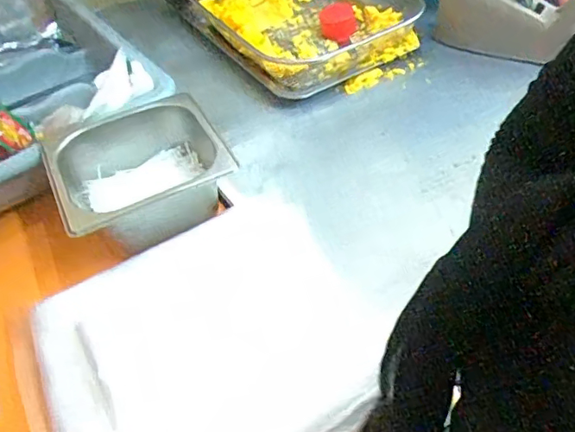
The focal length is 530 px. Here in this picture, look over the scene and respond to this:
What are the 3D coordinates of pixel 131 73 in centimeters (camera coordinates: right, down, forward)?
(-19.6, -17.9, 66.1)

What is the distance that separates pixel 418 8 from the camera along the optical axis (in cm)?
78.7

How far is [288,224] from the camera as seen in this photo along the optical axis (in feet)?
1.886

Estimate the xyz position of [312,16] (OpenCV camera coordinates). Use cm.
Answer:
(4.1, -32.4, 84.9)

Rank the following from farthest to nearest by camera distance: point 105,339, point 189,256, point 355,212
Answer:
point 355,212 > point 189,256 > point 105,339

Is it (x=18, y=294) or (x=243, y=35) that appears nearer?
(x=18, y=294)

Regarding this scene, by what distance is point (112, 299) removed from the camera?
0.495 meters

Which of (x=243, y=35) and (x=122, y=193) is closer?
(x=122, y=193)

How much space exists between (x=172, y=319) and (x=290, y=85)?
1.207 ft

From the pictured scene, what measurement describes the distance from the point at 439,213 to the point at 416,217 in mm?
26

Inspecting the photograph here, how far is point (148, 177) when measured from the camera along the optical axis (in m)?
0.619

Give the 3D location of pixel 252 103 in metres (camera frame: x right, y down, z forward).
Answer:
(-0.046, -0.150, 0.697)

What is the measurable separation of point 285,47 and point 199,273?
0.421 meters

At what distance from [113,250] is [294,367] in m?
0.241

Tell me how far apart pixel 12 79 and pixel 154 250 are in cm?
39.6

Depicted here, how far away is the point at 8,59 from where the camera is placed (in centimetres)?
73.4

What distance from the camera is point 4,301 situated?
0.552 metres

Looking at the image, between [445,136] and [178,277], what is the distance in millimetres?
375

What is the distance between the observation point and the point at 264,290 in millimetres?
537

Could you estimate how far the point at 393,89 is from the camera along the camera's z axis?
723mm

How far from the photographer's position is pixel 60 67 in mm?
748

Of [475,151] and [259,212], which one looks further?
[475,151]

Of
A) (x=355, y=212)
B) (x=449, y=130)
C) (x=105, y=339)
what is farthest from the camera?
(x=449, y=130)
